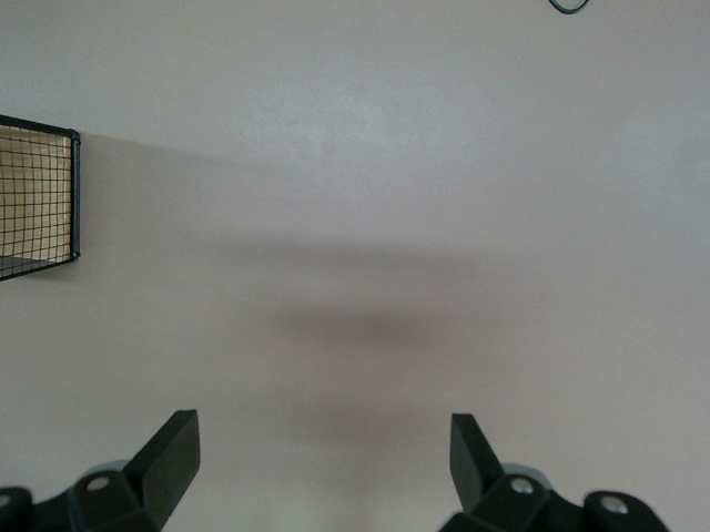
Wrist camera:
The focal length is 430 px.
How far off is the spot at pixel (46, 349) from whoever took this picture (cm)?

Close to 55.9 cm.

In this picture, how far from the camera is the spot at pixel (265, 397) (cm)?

Looks like 57.5 cm.

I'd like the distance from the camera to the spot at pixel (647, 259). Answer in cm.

Estimated at 54.3 cm.

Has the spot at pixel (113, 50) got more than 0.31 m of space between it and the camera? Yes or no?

Yes

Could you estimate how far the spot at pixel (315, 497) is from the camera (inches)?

The camera is 23.9 in from the spot at pixel (315, 497).

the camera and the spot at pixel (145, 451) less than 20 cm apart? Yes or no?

Yes

